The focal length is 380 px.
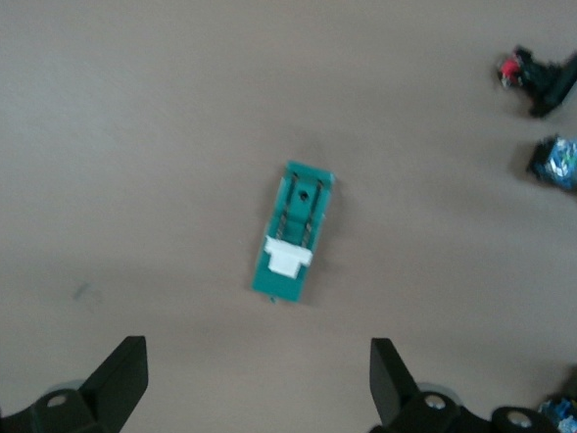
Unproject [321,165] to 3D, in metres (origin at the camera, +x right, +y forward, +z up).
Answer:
(0.031, 0.361, 0.049)

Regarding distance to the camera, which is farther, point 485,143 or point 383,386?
point 485,143

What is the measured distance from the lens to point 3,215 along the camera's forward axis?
35.8cm

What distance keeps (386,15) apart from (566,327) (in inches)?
13.51

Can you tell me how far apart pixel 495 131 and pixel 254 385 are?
1.092 ft

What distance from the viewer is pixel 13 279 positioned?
14.09 inches

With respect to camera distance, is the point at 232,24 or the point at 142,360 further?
the point at 232,24

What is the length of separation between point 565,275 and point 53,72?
1.733ft

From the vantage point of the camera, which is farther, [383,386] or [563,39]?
[563,39]

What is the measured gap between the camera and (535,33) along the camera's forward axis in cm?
36.3

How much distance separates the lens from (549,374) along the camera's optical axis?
1.182 feet

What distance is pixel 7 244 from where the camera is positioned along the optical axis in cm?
35.8

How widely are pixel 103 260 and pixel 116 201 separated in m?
0.06

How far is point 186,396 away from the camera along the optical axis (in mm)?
358

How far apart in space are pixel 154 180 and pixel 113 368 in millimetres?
261

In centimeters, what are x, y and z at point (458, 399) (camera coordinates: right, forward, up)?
(16.1, 36.0, -17.3)

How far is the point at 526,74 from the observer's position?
1.132 ft

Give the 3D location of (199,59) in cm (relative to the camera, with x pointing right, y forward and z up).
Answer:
(-8.6, 36.1, 15.1)

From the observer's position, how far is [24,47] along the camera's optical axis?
1.181ft

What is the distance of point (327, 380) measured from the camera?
1.177 ft

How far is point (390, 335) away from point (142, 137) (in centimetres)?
30.2
